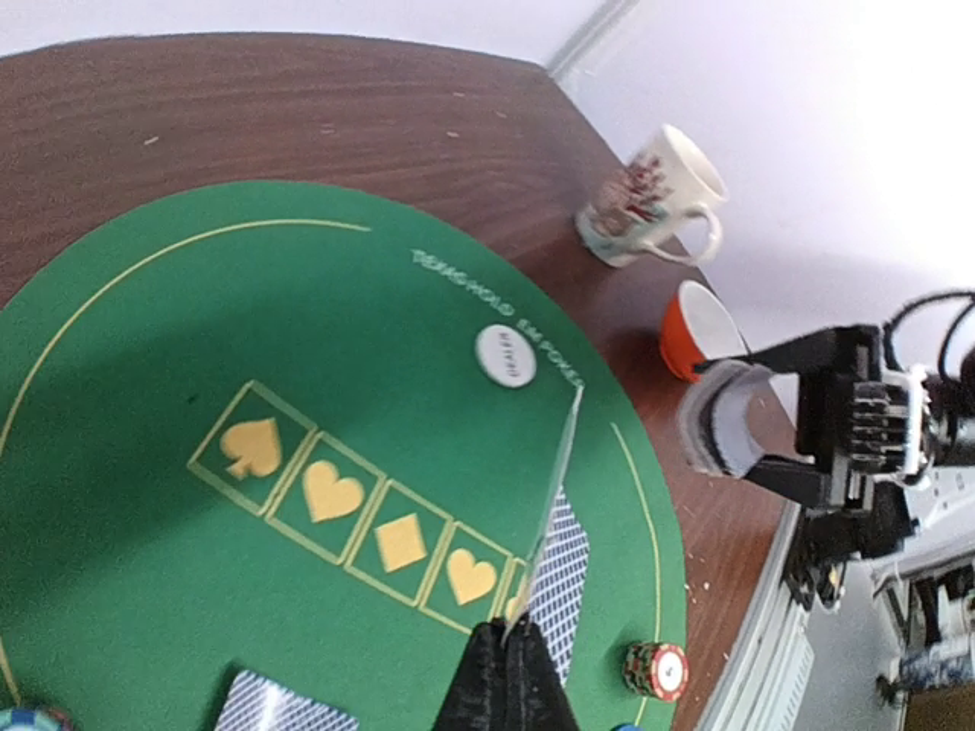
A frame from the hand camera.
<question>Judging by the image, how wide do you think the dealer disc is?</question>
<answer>50 mm</answer>
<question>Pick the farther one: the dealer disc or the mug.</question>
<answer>The mug</answer>
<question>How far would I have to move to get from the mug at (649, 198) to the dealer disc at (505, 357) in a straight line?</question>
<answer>219 mm</answer>
